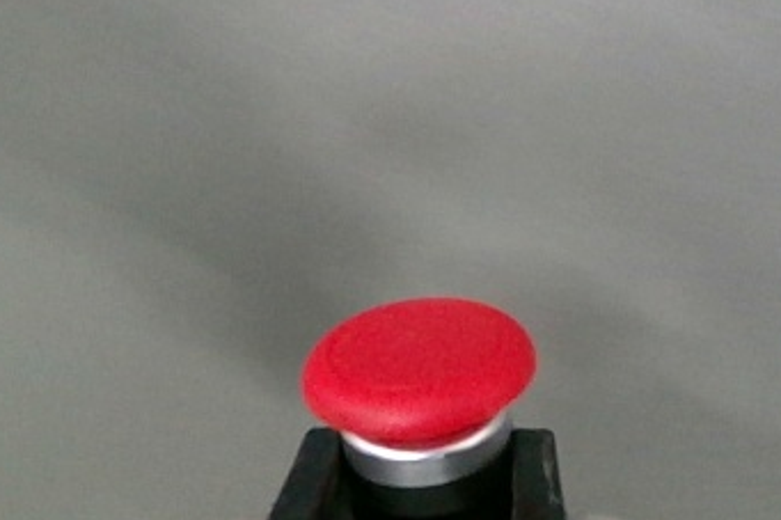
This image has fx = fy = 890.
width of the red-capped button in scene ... 37 mm.
